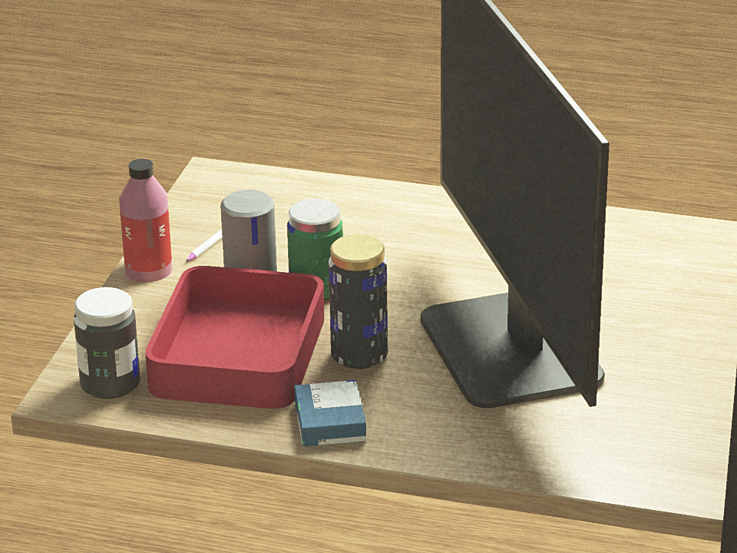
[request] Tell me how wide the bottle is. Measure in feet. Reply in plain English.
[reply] The breadth of the bottle is about 0.2 feet.
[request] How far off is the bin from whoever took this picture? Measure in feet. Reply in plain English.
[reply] From where the picture was taken, the bin is about 8.8 feet away.
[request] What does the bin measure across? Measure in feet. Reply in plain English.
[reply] Side to side, the width of the bin is about 0.6 feet.
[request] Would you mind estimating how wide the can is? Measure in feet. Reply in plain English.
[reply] Measured across, the can comes to 0.2 feet.
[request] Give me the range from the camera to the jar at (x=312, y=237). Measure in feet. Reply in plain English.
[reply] The camera sees the jar at (x=312, y=237) at a depth of 8.9 feet.
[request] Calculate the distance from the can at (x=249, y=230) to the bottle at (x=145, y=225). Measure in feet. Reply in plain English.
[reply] The actual distance between the can at (x=249, y=230) and the bottle at (x=145, y=225) is close to 0.5 feet.
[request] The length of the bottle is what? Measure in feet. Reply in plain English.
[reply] Physically, the bottle is about 0.5 feet in length.
